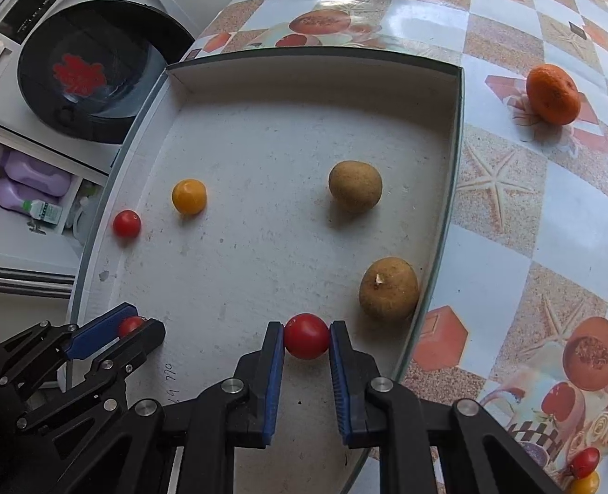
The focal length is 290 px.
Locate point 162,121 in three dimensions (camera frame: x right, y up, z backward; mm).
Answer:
(-111, 100, -192)

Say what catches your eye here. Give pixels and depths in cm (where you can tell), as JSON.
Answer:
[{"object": "checkered tablecloth", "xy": [544, 229], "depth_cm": 11.1}, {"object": "orange", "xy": [551, 93]}]

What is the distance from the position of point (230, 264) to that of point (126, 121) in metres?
0.735

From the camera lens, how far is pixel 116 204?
0.578 ft

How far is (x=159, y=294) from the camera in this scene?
0.169 meters

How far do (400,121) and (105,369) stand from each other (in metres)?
0.206

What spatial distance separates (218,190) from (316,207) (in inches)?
2.55

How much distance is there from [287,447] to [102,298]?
6.75 inches

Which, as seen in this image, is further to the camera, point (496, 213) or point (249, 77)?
point (249, 77)

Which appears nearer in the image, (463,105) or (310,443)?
(463,105)

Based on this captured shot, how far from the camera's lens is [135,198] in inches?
7.57

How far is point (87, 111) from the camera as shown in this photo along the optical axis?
551mm

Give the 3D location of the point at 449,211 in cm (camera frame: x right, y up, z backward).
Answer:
(5.5, 1.4, -9.8)

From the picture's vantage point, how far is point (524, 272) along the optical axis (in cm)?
11.2

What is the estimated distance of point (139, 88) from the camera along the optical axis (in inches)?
25.62

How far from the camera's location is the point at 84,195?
0.724m

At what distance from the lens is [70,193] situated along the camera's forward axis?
0.677 metres

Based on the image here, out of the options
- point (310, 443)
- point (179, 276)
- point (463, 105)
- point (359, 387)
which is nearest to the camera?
point (359, 387)
